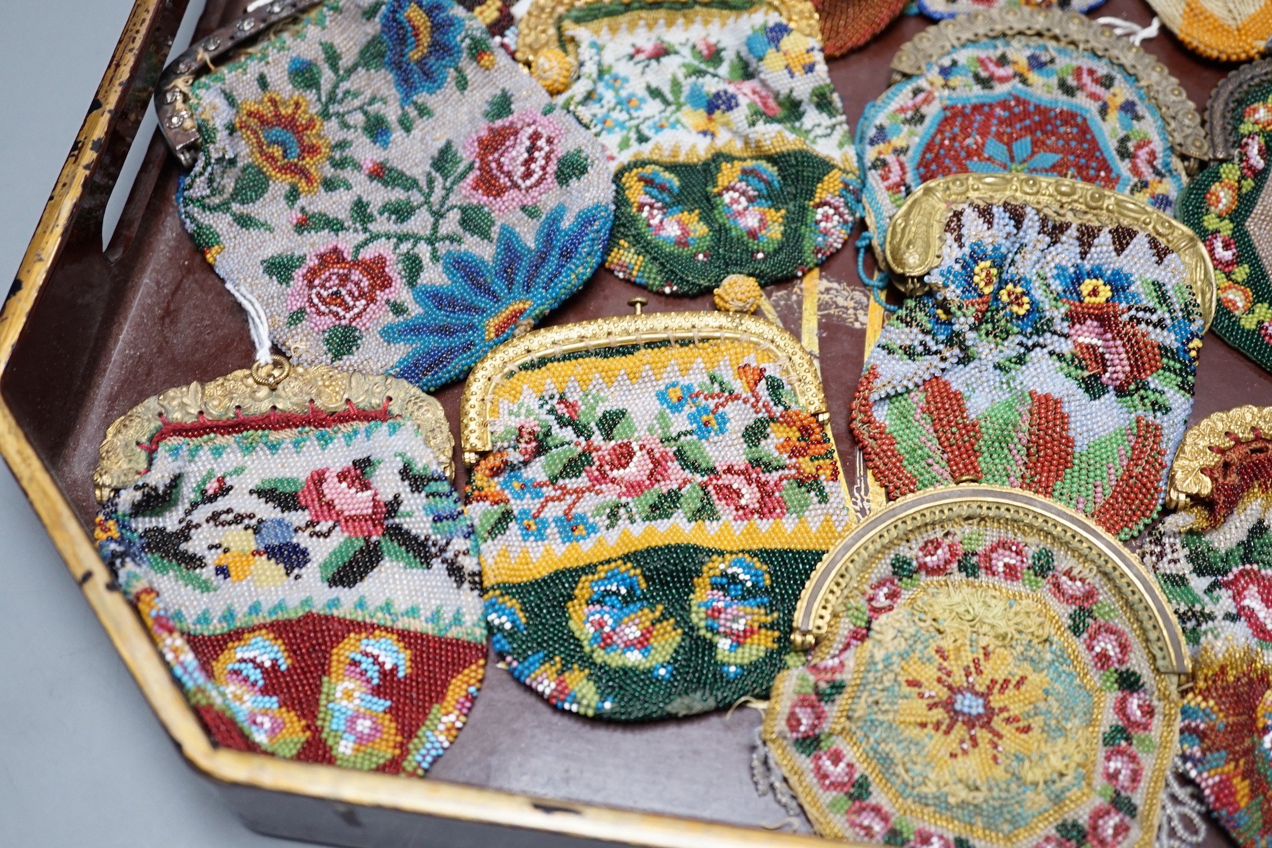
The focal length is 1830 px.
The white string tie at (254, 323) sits 435mm from the camera.
